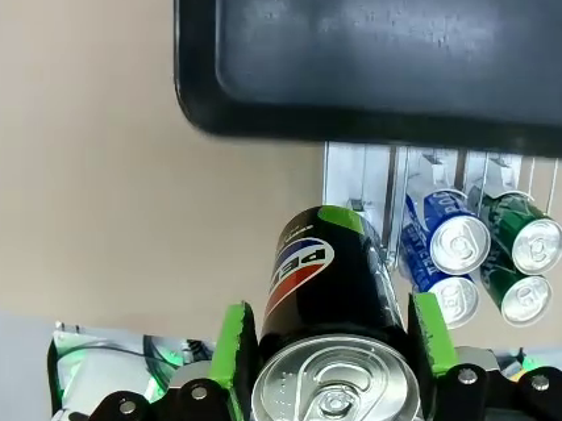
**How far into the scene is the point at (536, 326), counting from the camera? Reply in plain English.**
Looks like 0.551 meters.

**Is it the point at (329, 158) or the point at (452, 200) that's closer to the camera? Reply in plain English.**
Going with the point at (452, 200).

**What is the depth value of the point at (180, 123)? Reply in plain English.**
Around 0.496 meters.

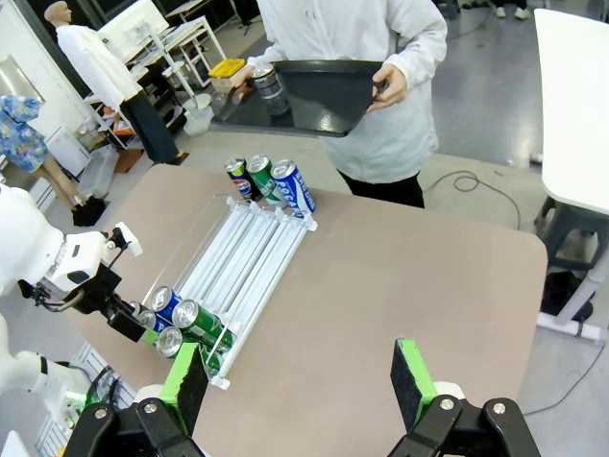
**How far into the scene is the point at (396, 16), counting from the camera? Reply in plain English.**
Looks like 0.581 meters.

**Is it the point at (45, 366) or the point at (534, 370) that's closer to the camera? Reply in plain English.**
Going with the point at (45, 366).

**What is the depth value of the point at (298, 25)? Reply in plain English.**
Around 0.659 meters.

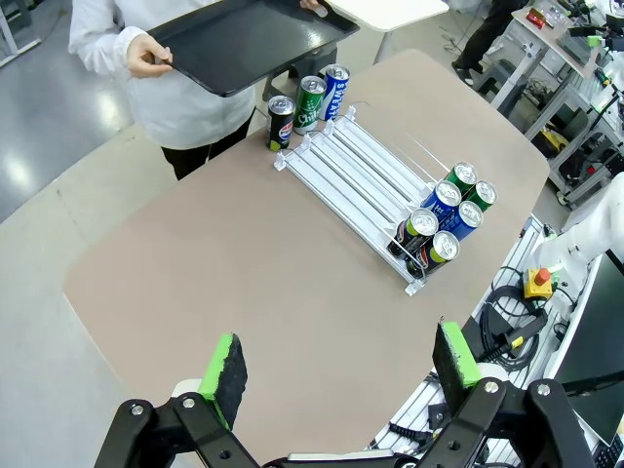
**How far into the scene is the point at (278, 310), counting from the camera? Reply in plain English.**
Looks like 0.603 meters.

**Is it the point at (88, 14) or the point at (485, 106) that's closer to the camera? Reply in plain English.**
Going with the point at (88, 14).

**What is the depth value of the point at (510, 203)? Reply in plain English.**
Around 0.808 meters.

